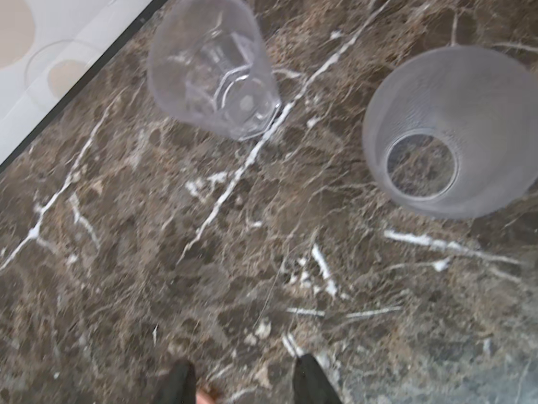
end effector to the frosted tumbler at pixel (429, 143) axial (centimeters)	17
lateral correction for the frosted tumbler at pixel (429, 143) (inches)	6 to the right
